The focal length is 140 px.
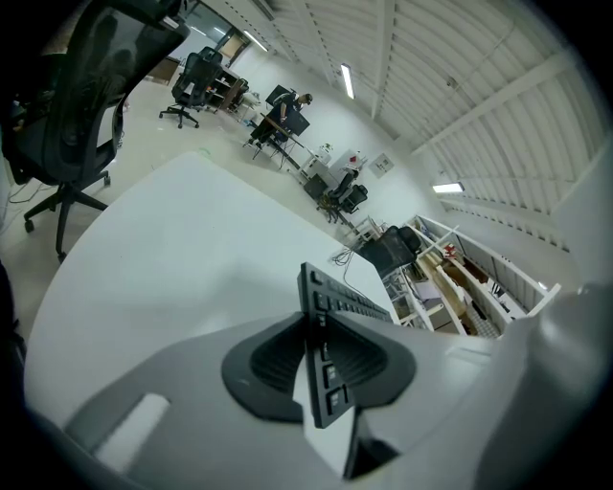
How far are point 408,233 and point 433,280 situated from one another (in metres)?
0.79

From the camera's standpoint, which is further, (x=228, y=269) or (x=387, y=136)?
(x=387, y=136)

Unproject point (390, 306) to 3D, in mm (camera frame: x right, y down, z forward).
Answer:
(321, 253, 503)

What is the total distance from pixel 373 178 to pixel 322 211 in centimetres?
174.4

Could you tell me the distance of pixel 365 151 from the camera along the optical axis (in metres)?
3.36

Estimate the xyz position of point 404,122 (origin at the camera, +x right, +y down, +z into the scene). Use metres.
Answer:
(2.169, -2.731, 2.370)

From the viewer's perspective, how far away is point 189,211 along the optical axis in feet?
0.56

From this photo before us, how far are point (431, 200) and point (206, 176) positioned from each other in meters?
4.90

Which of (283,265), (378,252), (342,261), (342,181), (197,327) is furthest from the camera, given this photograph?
(342,181)

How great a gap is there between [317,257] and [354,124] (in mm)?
4529

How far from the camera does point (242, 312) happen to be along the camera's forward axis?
6.16 inches

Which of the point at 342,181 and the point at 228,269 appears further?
the point at 342,181

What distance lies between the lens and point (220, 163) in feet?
5.08

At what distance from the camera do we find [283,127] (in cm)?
226.4

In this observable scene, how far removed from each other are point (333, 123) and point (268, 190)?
3147 millimetres

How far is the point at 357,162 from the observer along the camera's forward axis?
125.76 inches

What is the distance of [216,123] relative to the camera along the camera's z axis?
2.14 m

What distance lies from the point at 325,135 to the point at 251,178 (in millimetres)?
2938

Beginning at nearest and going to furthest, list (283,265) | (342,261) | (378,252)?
(283,265)
(342,261)
(378,252)

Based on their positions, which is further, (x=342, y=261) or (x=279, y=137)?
(x=279, y=137)

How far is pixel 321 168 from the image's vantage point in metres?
3.73

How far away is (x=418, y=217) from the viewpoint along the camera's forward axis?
3483 millimetres

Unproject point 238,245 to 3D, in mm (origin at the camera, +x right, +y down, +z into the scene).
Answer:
(-107, 4, 206)
